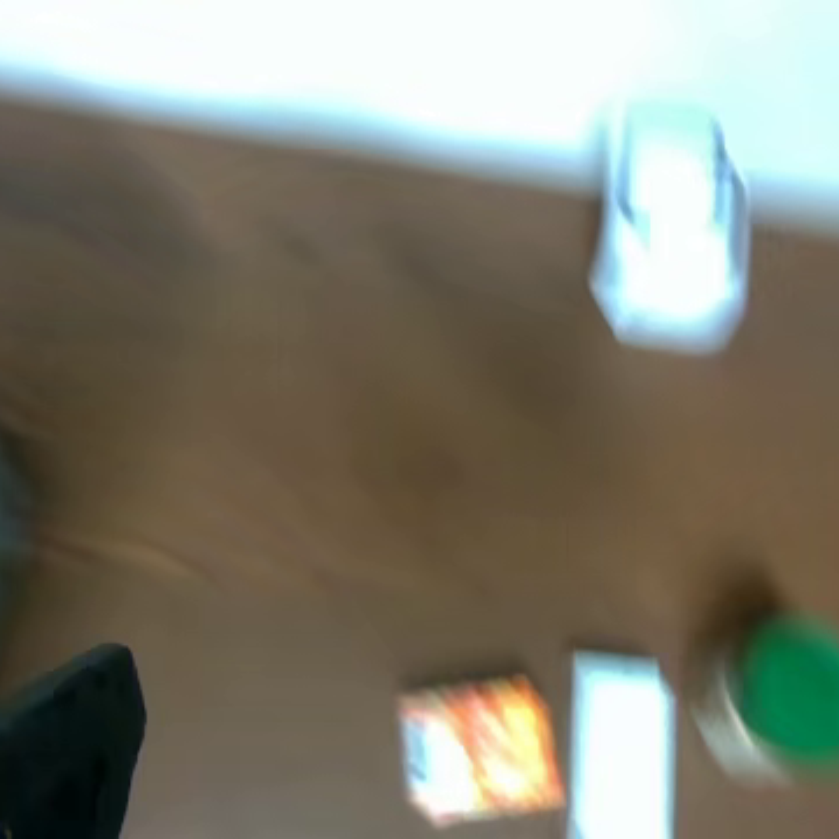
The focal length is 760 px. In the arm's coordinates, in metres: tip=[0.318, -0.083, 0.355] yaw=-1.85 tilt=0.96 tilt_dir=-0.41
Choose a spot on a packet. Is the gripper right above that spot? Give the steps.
Packet: pixel (483, 746)
Where the gripper would land: (379, 793)
Offset right in the image ≈ 0.052 m
Offset up in the image ≈ 0.022 m
Image right, in the arm's axes = (cos(yaw), sin(yaw)) = (cos(-1.85), sin(-1.85)) = (-0.276, -0.961)
Image up, in the arm's axes = (-sin(yaw), cos(yaw)) = (0.961, -0.276)
Move = offset right × image right + offset up × image up = 0.052 × (-0.276, -0.961) + 0.022 × (0.961, -0.276) = (0.007, -0.056) m
Target = tip + move = (0.318, -0.083) + (0.007, -0.056) = (0.325, -0.139) m
Length of the move = √(0.007² + (-0.056)²) = 0.056 m
Lined up (within 0.02 m)? 0.056 ≥ 0.02, so no
